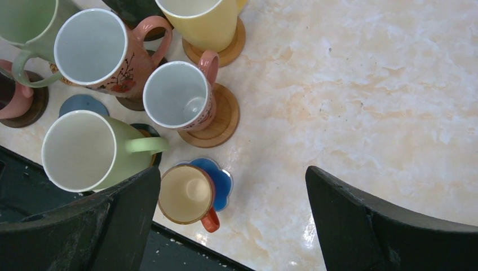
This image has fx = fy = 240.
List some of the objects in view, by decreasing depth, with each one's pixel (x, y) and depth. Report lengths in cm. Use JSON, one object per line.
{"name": "dark brown coaster", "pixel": [40, 96], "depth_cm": 36.2}
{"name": "blue coaster", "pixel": [80, 101], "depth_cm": 35.8}
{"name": "black tray", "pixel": [25, 189], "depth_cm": 35.2}
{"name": "dark brown coaster", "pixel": [156, 33], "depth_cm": 34.8}
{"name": "dark brown coaster", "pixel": [133, 104], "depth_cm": 34.5}
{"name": "dark brown coaster", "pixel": [147, 130], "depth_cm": 34.1}
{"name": "pink mug", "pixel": [20, 96], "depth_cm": 33.7}
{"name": "round wooden coaster", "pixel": [234, 50], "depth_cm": 33.3}
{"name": "round wooden coaster", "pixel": [225, 122], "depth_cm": 32.2}
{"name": "blue coaster", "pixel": [222, 180], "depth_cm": 32.0}
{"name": "light green mug", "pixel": [32, 26], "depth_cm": 32.0}
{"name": "pink mug", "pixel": [178, 95], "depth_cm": 29.4}
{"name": "brown mug", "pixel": [187, 195], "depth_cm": 29.1}
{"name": "pink mug", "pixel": [94, 49], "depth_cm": 27.7}
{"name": "light green mug", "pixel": [82, 151], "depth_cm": 27.3}
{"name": "yellow mug", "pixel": [206, 25], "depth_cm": 25.0}

